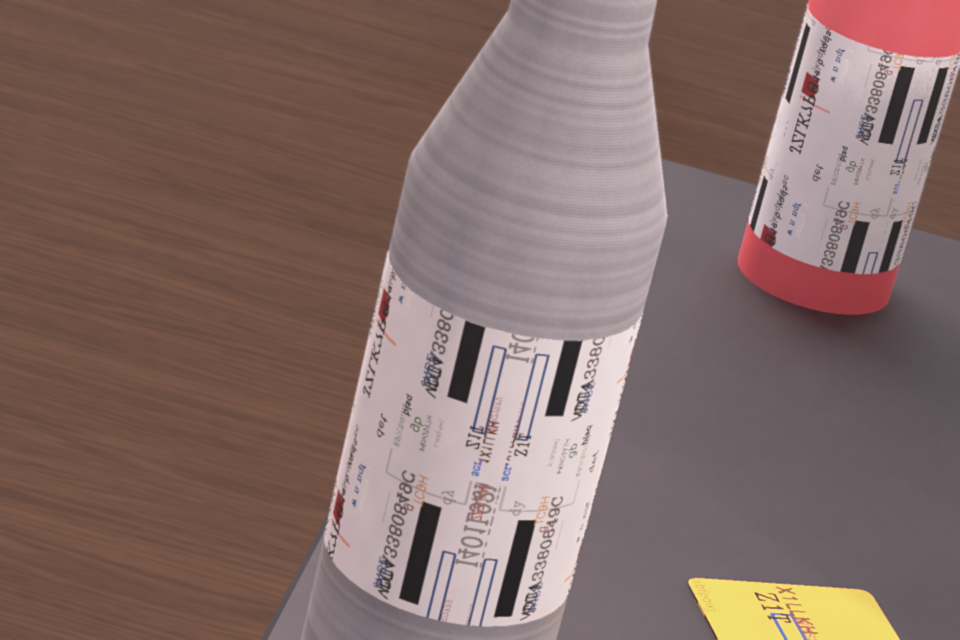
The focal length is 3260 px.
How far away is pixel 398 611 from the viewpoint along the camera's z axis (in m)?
0.75

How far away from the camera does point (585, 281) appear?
2.352 ft

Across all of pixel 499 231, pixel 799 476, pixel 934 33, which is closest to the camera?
pixel 499 231

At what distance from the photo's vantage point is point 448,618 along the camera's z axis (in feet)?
2.46

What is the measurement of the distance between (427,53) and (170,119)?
1.490 feet

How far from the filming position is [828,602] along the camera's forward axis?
0.88m

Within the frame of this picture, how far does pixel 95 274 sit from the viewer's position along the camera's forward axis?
10.241 feet

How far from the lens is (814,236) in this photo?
3.451 ft

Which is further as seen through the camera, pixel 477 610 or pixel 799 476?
pixel 799 476

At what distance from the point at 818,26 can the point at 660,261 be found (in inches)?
3.74

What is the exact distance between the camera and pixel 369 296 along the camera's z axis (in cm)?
321.1

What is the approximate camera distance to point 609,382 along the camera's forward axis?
73.9 cm

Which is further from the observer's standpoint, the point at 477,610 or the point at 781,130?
the point at 781,130

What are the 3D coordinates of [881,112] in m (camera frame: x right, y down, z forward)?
(0.127, -0.066, 1.032)

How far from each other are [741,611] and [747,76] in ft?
10.47

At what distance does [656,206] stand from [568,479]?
0.07 meters

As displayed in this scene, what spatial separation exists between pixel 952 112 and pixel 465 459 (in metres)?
3.40

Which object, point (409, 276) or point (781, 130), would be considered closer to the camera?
point (409, 276)

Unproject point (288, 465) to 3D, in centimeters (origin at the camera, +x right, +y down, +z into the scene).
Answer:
(-16.8, 12.8, 286.0)

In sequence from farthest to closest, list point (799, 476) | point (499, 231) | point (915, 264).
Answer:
point (915, 264), point (799, 476), point (499, 231)

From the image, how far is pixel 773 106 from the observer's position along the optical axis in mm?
3950

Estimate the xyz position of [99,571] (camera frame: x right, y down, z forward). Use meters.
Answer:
(-0.307, 0.203, 2.629)

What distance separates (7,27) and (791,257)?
2677mm
